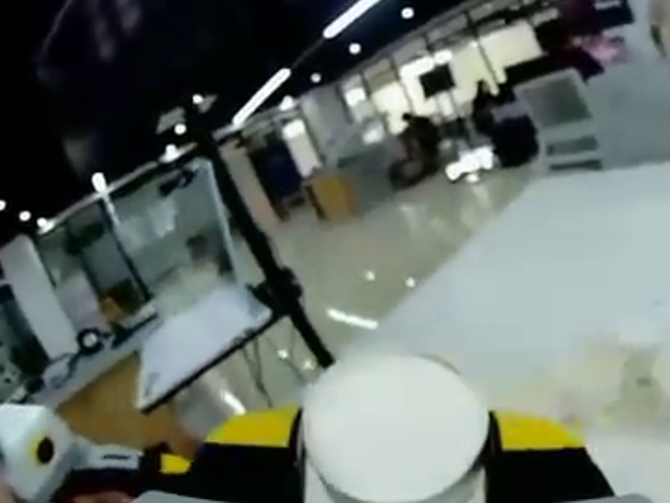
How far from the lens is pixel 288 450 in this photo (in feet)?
0.298

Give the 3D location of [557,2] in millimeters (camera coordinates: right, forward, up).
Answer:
(1521, 2062, 1787)

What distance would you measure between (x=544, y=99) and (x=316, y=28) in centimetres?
392.4

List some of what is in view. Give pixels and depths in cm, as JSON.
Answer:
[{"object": "white paper cup", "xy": [394, 476], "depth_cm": 8.6}, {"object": "single open cup", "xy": [396, 437], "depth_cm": 9.4}]

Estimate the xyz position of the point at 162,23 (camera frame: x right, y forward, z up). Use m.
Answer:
(-0.274, 0.483, 0.336)

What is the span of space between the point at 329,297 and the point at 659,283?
10.585 ft

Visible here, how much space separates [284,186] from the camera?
6292 millimetres

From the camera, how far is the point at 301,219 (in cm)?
642.1

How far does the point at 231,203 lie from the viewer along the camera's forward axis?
0.719 m

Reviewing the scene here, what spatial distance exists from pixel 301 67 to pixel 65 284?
5.210 m

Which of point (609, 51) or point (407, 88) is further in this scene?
point (407, 88)

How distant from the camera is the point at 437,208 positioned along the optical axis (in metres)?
4.480

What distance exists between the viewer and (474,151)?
5.174 meters

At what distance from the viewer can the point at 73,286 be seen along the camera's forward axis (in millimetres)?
5496

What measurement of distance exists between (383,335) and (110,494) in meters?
0.535

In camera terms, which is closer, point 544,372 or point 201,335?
point 544,372

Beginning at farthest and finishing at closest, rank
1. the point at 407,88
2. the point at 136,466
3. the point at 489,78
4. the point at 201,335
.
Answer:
the point at 407,88 > the point at 489,78 > the point at 201,335 > the point at 136,466

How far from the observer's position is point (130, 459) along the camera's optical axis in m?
0.273
